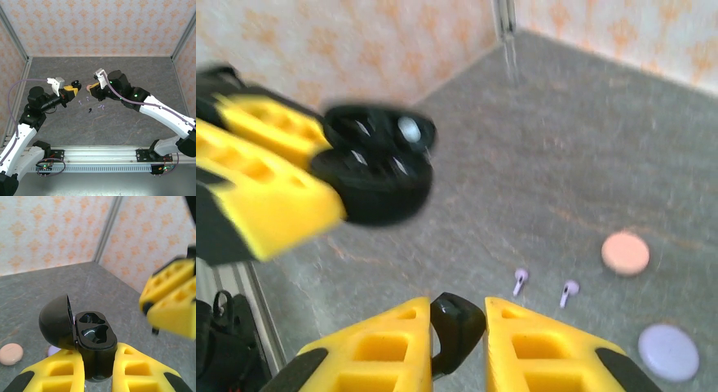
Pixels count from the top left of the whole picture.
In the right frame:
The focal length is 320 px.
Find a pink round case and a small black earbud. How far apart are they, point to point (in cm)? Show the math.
Pink round case: at (625, 252), depth ≈ 36.0 cm
Small black earbud: at (457, 327), depth ≈ 8.1 cm
Difference across the image ≈ 19.2 cm
Depth difference = 36.0 - 8.1 = 27.9 cm
Straight-line distance = sqrt(difference across the image^2 + depth difference^2) = sqrt(19.2^2 + 27.9^2) = 33.9 cm
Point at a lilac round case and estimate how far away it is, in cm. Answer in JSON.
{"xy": [668, 351], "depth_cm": 29.8}
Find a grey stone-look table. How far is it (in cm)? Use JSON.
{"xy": [563, 147], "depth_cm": 49.4}
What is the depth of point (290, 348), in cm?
41.0
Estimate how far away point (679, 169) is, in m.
0.425
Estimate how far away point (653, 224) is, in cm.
39.0
